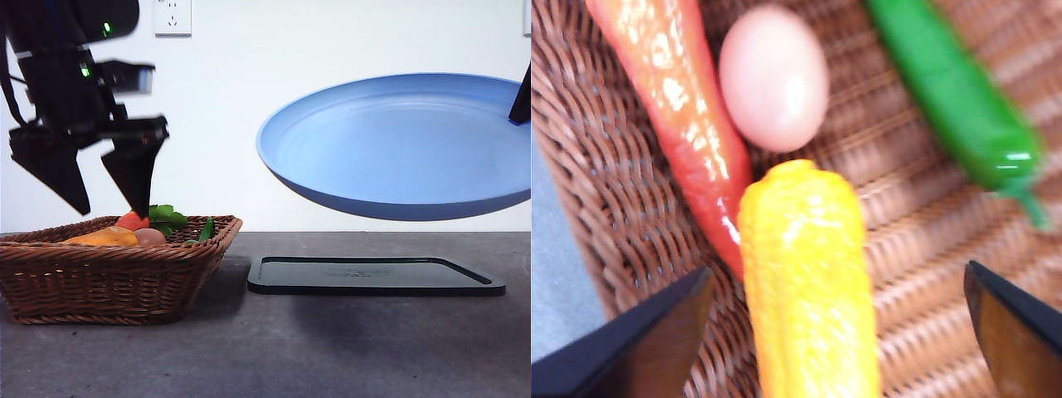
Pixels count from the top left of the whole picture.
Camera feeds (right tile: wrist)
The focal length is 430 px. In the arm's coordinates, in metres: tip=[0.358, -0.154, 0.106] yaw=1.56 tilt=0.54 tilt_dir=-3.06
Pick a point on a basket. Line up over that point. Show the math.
Basket: at (928, 227)
Going straight down, the gripper lands at: (846, 270)
Gap right in the picture ≈ 0.036 m
Gap up in the picture ≈ 0.016 m
Picture right, in the arm's axes = (cos(yaw), sin(yaw)) = (cos(1.56), sin(1.56)) = (0.011, 1.000)
Picture up, in the arm's axes = (-sin(yaw), cos(yaw)) = (-1.000, 0.011)
Move = gap right × picture right + gap up × picture up = 0.036 × (0.011, 1.000) + 0.016 × (-1.000, 0.011) = (-0.016, 0.036) m
Target = tip + move = (0.358, -0.154) + (-0.016, 0.036) = (0.342, -0.118) m
Length of the move = √((-0.016)² + 0.036²) = 0.039 m
Lined up to begin with (within 0.02 m)? 0.039 ≥ 0.02, so no
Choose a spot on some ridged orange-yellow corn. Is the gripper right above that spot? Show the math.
Ridged orange-yellow corn: at (805, 285)
Going straight down, the gripper lands at: (846, 270)
Gap right in the picture ≈ -0.014 m
Gap up in the picture ≈ -0.004 m
Picture right, in the arm's axes = (cos(yaw), sin(yaw)) = (cos(1.56), sin(1.56)) = (0.011, 1.000)
Picture up, in the arm's axes = (-sin(yaw), cos(yaw)) = (-1.000, 0.011)
Move = gap right × picture right + gap up × picture up = -0.014 × (0.011, 1.000) + (-0.004) × (-1.000, 0.011) = (0.004, -0.014) m
Target = tip + move = (0.358, -0.154) + (0.004, -0.014) = (0.362, -0.168) m
Length of the move = √(0.004² + (-0.014)²) = 0.015 m
Lined up (within 0.02 m)? 0.015 < 0.02, so yes
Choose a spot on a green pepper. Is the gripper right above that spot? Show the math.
Green pepper: at (945, 87)
Going straight down, the gripper lands at: (846, 270)
Gap right in the picture ≈ 0.040 m
Gap up in the picture ≈ 0.072 m
Picture right, in the arm's axes = (cos(yaw), sin(yaw)) = (cos(1.56), sin(1.56)) = (0.011, 1.000)
Picture up, in the arm's axes = (-sin(yaw), cos(yaw)) = (-1.000, 0.011)
Move = gap right × picture right + gap up × picture up = 0.040 × (0.011, 1.000) + 0.072 × (-1.000, 0.011) = (-0.072, 0.041) m
Target = tip + move = (0.358, -0.154) + (-0.072, 0.041) = (0.286, -0.113) m
Length of the move = √((-0.072)² + 0.041²) = 0.083 m
Lined up (within 0.02 m)? 0.083 ≥ 0.02, so no
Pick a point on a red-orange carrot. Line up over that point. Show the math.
Red-orange carrot: at (672, 106)
Going straight down, the gripper lands at: (846, 270)
Gap right in the picture ≈ -0.066 m
Gap up in the picture ≈ 0.061 m
Picture right, in the arm's axes = (cos(yaw), sin(yaw)) = (cos(1.56), sin(1.56)) = (0.011, 1.000)
Picture up, in the arm's axes = (-sin(yaw), cos(yaw)) = (-1.000, 0.011)
Move = gap right × picture right + gap up × picture up = -0.066 × (0.011, 1.000) + 0.061 × (-1.000, 0.011) = (-0.062, -0.065) m
Target = tip + move = (0.358, -0.154) + (-0.062, -0.065) = (0.296, -0.219) m
Length of the move = √((-0.062)² + (-0.065)²) = 0.090 m
Lined up to begin with (within 0.02 m)? 0.090 ≥ 0.02, so no
